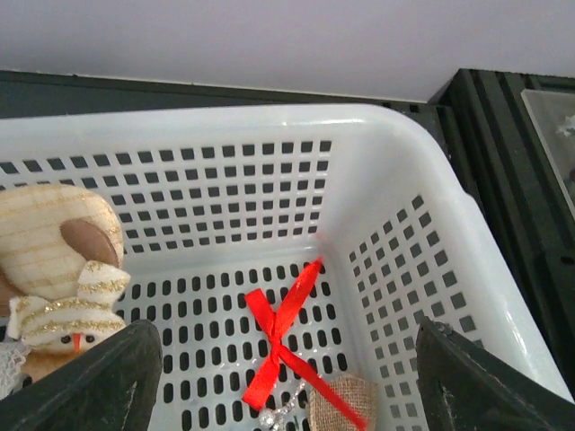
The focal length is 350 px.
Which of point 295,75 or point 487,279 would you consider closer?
point 487,279

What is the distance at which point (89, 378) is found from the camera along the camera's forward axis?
0.207 ft

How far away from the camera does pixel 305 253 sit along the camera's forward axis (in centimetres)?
25.2

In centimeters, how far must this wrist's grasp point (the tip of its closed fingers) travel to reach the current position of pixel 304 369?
12.9

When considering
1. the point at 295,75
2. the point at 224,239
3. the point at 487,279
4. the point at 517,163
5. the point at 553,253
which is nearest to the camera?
the point at 487,279

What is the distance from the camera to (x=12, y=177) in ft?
0.558

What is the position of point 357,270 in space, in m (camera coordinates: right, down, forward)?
(0.043, 0.034, 0.225)

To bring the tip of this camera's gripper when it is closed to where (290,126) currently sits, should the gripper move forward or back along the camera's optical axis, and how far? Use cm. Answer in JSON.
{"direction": "forward", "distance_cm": 8.5}

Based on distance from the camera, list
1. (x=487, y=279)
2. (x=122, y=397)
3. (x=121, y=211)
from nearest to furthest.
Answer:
1. (x=122, y=397)
2. (x=487, y=279)
3. (x=121, y=211)

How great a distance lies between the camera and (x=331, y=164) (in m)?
0.203

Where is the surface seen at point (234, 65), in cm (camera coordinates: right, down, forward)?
(-5.7, -16.0, 37.0)

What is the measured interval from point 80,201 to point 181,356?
4.21 inches

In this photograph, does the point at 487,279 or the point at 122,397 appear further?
the point at 487,279

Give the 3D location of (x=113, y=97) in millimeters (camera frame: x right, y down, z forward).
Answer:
(-166, -114, 332)

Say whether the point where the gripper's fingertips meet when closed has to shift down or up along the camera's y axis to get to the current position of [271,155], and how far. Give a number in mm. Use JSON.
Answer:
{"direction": "up", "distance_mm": 66}

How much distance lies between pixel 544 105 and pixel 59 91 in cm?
47.7

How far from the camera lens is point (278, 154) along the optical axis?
192 millimetres

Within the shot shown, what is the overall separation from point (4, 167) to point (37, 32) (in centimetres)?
25.6

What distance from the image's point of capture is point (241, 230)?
0.757 ft

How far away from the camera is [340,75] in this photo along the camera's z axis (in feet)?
1.255

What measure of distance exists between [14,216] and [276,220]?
140 millimetres

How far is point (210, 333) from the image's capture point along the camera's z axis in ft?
0.721

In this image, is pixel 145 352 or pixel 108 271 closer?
pixel 145 352

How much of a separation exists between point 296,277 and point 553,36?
1.148 feet

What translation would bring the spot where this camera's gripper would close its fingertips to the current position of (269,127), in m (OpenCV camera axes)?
(-0.011, -0.078, 0.083)

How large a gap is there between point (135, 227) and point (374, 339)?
0.513 feet

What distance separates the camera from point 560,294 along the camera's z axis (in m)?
0.254
